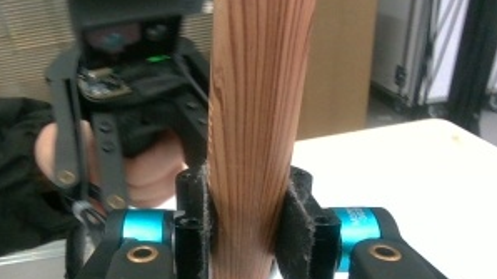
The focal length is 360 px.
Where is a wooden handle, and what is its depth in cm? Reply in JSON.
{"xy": [264, 10], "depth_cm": 6.3}
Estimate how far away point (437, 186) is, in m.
0.443
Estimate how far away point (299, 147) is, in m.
0.585
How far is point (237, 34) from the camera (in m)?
0.066
